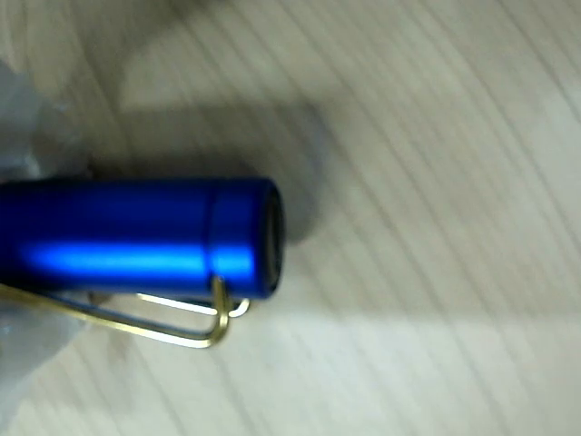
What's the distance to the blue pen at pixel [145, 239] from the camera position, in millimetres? 47 mm.
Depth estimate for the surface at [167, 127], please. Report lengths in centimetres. 6.1 cm.
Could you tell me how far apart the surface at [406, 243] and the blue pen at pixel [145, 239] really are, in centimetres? 2.7 cm.
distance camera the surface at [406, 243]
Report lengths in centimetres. 5.7 cm.
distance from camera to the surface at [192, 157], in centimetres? 6.1 cm.
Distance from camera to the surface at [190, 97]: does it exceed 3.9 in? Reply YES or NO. NO.
